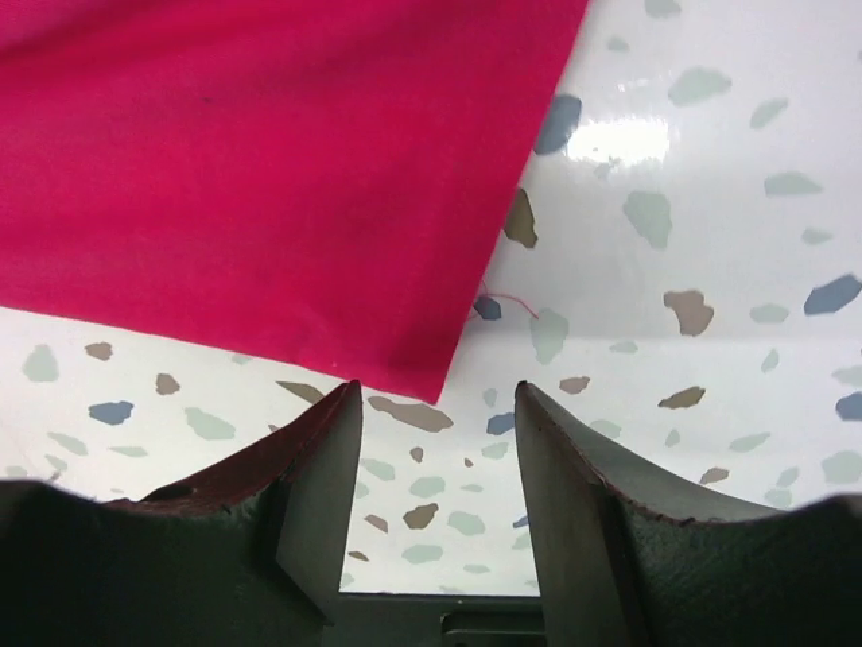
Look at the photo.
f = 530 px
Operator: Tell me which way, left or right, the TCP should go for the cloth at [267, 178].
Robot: left
